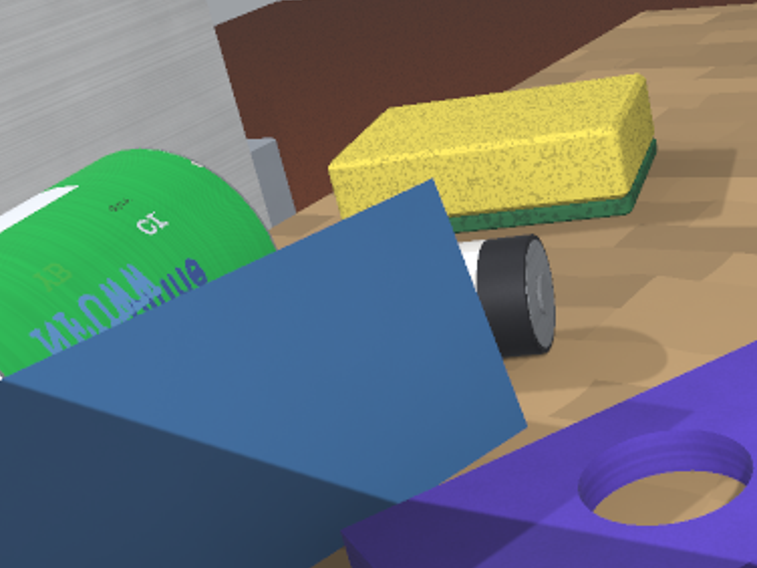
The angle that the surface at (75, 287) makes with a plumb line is 42 deg.
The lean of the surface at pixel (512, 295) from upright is 25 deg.
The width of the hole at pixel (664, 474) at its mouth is 37 mm.
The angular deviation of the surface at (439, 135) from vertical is 90 deg.
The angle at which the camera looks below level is 21 deg.
